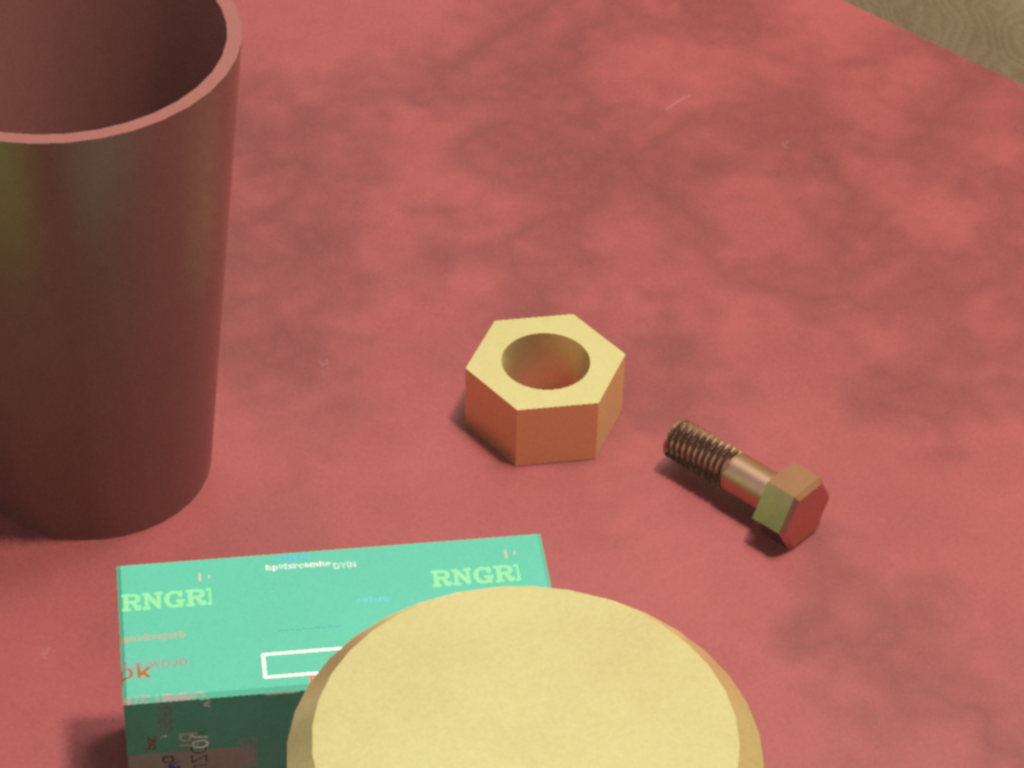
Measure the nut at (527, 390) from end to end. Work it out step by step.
Actual size: about 3.6 cm
Endpoints: (465, 396), (623, 383)
Size in the image = sqrt((623 - 465)^2 + (396 - 383)^2) = 159 px
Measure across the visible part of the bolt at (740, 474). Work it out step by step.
Actual size: about 4.0 cm
Endpoints: (668, 431), (818, 521)
Size in the image = sqrt((818 - 668)^2 + (521 - 431)^2) = 175 px
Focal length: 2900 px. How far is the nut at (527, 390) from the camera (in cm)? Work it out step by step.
Depth = focal length * actual size / size in the image = 2900 * 3.6 / 159 = 65.7 cm
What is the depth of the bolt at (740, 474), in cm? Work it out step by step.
Depth = focal length * actual size / size in the image = 2900 * 4.0 / 175 = 66.3 cm
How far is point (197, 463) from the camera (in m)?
0.643
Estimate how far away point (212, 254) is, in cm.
60.4
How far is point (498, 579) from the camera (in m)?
0.566
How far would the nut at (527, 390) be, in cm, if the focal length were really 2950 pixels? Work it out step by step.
Depth = focal length * actual size / size in the image = 2950 * 3.6 / 159 = 66.8 cm
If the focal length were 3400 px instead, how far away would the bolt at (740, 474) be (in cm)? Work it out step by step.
Depth = focal length * actual size / size in the image = 3400 * 4.0 / 175 = 77.7 cm
